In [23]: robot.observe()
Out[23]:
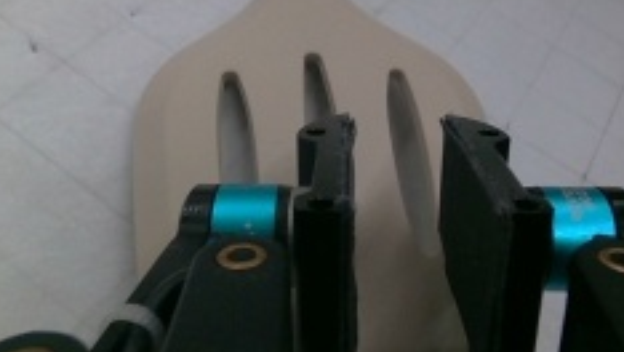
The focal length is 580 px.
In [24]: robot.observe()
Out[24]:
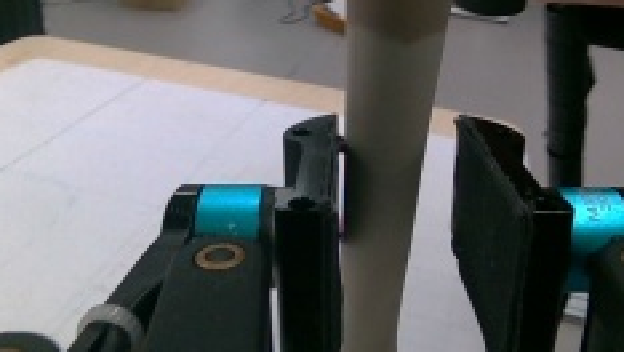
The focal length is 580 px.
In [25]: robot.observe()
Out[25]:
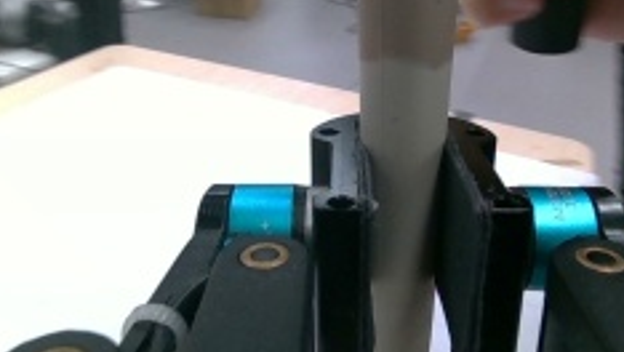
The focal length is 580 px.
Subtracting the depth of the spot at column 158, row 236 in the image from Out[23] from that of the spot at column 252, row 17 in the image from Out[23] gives 3.4 centimeters.
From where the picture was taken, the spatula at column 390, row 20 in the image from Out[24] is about 7.9 centimeters away.
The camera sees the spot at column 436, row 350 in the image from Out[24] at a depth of 30.5 centimeters.
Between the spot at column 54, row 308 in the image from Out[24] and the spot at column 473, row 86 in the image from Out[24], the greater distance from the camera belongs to the spot at column 473, row 86 in the image from Out[24].
